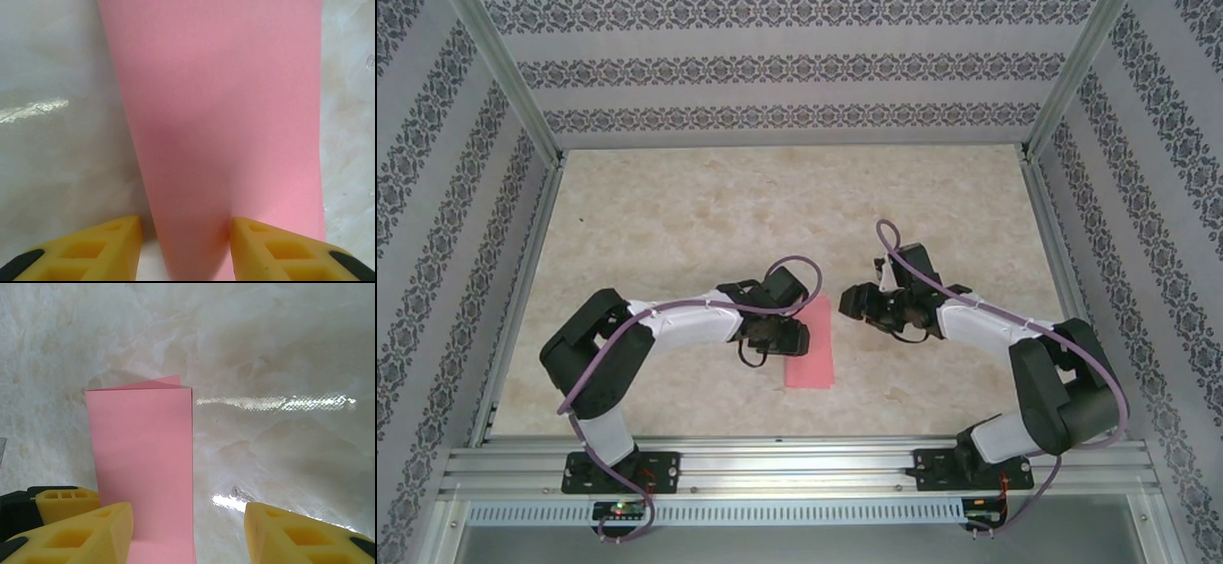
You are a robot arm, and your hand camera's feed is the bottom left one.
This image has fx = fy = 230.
Left or right of the gripper: the sheet at pixel (143, 453)?
Answer:
left
how far away is the sheet at pixel (143, 453) from the camera in this shot
[centimeters] Number only.
Answer:
17.5
